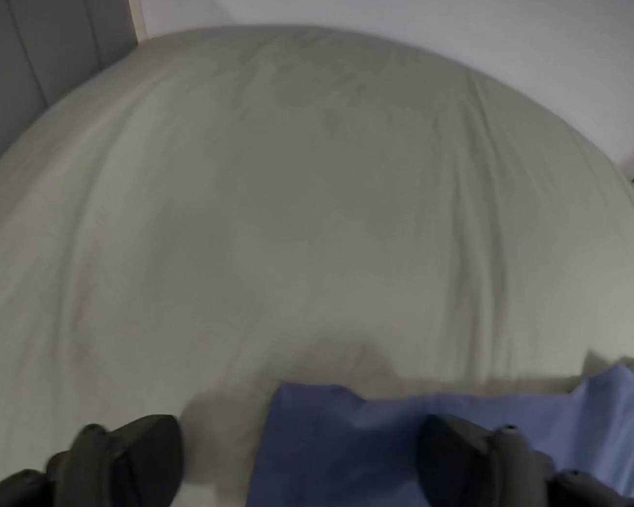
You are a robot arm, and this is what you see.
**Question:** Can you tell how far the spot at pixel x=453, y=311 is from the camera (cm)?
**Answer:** 13

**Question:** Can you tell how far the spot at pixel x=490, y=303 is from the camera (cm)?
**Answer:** 13

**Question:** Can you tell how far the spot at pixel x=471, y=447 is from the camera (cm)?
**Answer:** 6

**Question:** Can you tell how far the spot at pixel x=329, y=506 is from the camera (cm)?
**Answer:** 7

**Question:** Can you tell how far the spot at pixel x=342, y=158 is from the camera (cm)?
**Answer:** 19

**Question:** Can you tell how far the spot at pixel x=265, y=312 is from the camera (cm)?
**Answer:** 12

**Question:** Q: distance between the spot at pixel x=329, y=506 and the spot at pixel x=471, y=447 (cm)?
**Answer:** 6

